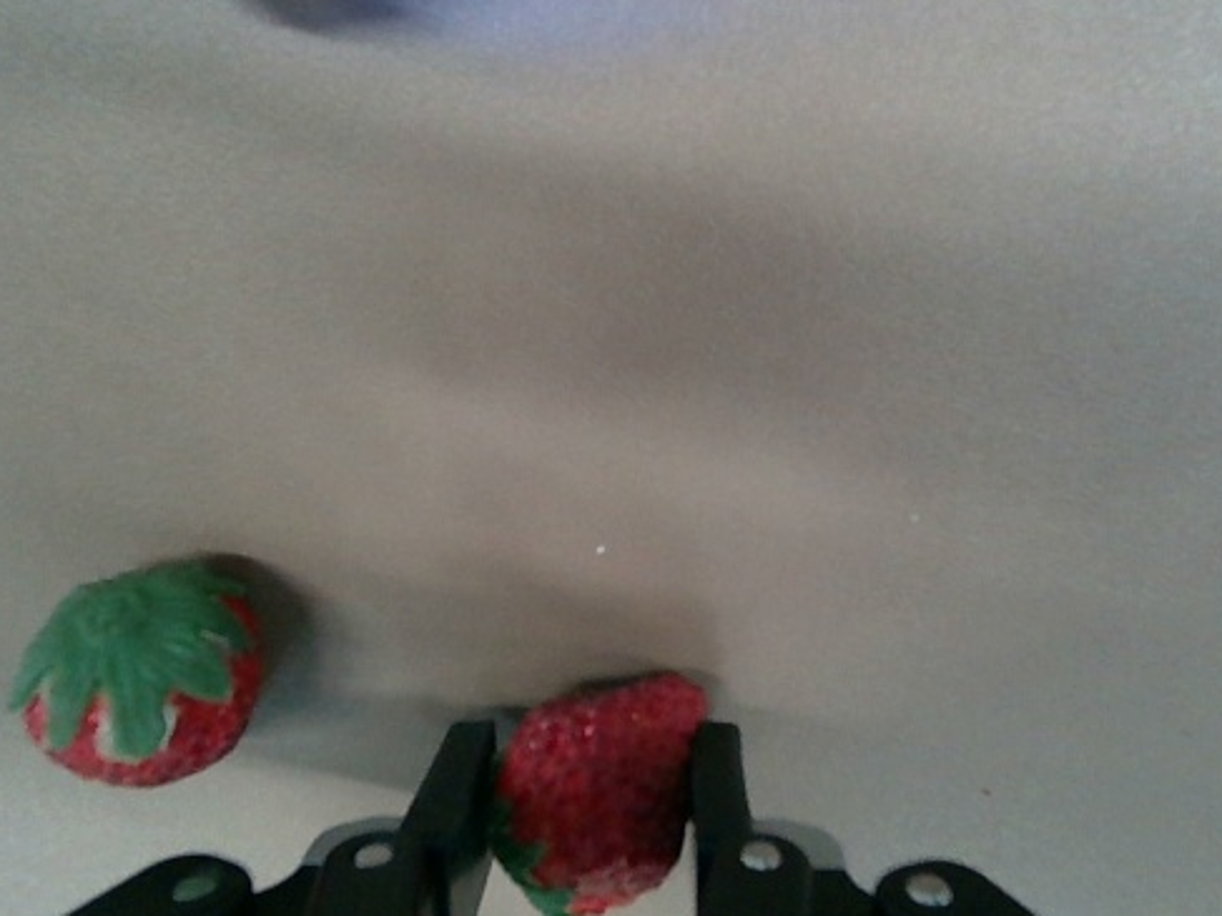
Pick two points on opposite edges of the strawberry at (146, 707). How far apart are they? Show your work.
Real size ≈ 2.8 cm
Edge pixels: (109, 581), (168, 780)
Size in pixels = √((168 - 109)² + (780 - 581)²) = 208 px
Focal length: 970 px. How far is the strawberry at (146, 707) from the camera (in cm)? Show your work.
Depth = focal length × real size / size in pixels = 970 × 2.8 / 208 = 13.1 cm
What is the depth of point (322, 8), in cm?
11.6
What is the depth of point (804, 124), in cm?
12.1
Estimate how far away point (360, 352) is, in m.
0.13
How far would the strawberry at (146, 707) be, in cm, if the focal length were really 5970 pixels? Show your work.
Depth = focal length × real size / size in pixels = 5970 × 2.8 / 208 = 80.4 cm
